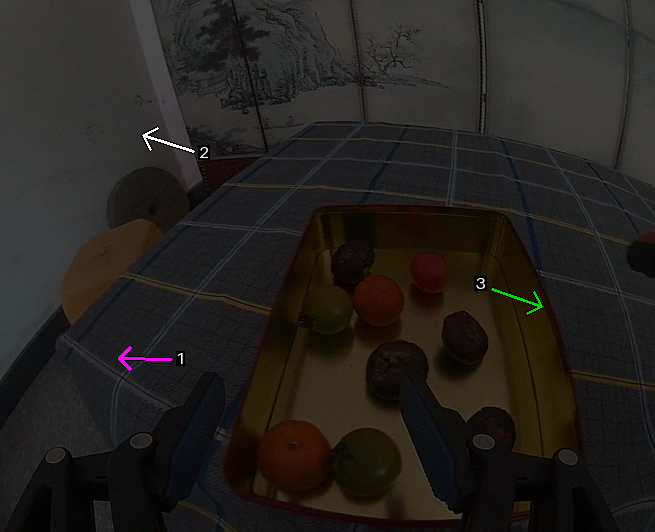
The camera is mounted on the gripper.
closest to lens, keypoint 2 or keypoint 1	Keypoint 1
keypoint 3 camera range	178 mm
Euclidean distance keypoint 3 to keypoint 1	340 mm
